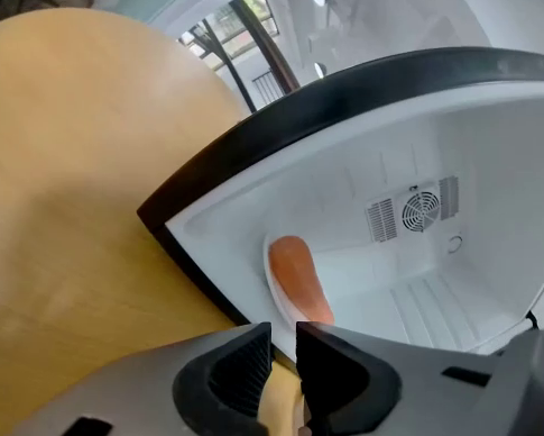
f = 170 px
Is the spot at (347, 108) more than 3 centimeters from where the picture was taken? yes
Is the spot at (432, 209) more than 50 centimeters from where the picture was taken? no
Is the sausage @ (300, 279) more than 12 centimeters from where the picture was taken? yes
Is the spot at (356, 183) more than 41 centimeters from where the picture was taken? no
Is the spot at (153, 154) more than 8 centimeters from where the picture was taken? yes
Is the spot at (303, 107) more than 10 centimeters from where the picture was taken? no
